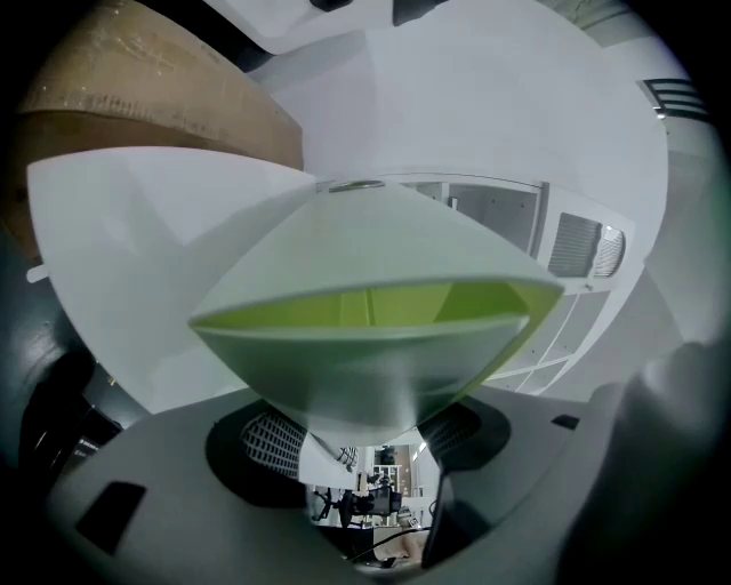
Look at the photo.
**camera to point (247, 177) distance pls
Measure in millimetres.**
About 136 mm

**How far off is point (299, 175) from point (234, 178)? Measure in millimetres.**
About 151 mm

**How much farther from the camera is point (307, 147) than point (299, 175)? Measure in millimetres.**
About 173 mm

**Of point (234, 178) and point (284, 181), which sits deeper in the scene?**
Point (284, 181)

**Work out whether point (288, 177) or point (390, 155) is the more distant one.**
Point (390, 155)

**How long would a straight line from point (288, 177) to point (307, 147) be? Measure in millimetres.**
About 343 mm

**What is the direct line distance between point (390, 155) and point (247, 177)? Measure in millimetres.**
About 465 mm

